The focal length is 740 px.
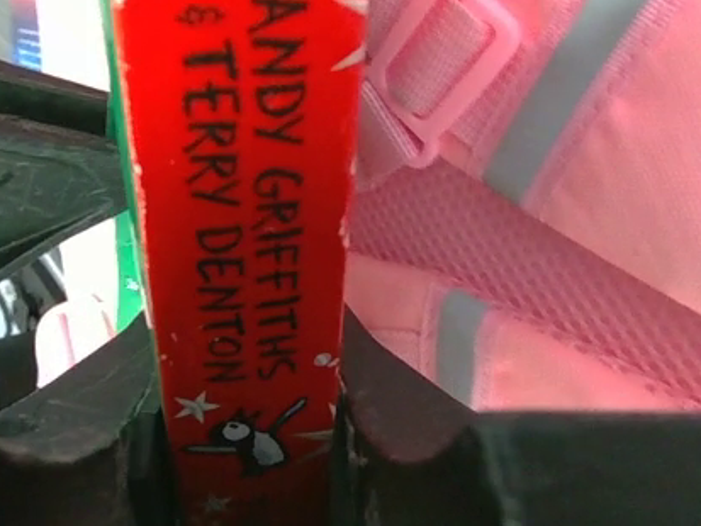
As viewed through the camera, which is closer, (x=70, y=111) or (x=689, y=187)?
(x=689, y=187)

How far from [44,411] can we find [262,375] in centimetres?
2.4

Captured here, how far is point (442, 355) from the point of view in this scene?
0.17 meters

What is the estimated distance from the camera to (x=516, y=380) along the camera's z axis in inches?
6.09

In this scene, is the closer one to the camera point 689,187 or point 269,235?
point 269,235

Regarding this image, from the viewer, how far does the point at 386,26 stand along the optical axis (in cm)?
15.3

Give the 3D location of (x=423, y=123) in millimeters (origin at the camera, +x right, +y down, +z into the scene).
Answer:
(15, -30, 156)

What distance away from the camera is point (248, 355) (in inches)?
3.06

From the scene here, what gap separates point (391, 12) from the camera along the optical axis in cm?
15.2

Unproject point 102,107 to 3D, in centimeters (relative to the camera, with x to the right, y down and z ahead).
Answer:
(-6.2, -3.8, 17.4)

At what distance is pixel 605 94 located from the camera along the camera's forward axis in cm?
13.0

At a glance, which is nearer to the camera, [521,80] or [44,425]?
[44,425]

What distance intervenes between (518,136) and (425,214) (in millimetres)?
31

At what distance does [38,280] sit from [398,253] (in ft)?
1.41

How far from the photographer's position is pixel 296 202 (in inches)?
2.63

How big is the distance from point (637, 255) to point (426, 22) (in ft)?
0.20

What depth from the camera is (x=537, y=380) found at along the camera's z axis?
0.499 ft

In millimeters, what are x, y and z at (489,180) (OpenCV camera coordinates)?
(28, -17, 153)

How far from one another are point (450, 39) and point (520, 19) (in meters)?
0.01

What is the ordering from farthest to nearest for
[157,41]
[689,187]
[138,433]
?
[689,187] > [138,433] > [157,41]

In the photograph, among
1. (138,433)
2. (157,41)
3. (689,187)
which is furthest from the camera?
(689,187)

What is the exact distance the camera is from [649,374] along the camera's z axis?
13.9 cm

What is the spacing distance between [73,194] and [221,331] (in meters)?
0.11
